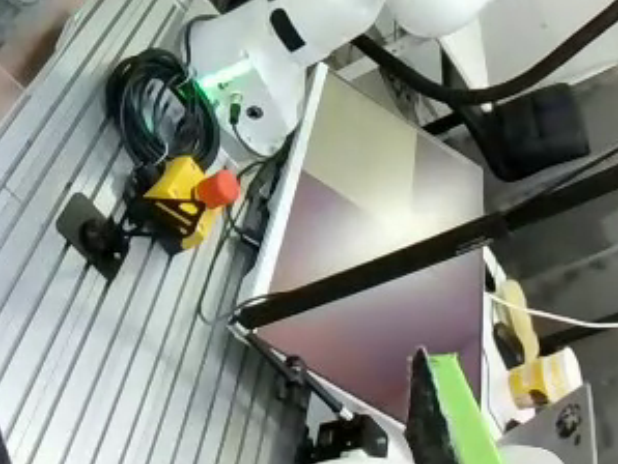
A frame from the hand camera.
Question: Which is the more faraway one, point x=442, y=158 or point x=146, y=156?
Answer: point x=442, y=158

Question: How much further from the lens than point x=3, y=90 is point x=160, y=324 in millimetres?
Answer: 265 mm

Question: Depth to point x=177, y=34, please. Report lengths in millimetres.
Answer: 985 mm

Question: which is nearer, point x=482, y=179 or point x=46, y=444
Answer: point x=46, y=444

